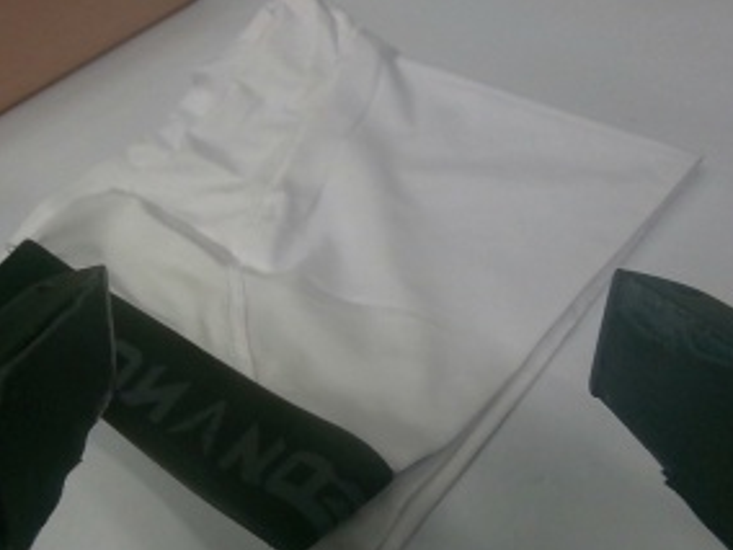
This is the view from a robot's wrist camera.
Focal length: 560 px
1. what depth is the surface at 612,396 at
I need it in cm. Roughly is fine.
9 centimeters.
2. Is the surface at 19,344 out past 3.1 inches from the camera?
No.
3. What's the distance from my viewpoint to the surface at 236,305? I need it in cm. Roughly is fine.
20 centimeters.
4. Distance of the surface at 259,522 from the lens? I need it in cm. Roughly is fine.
14 centimeters.
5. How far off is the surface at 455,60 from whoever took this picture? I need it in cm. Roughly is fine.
31 centimeters.
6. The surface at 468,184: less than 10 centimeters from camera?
No.
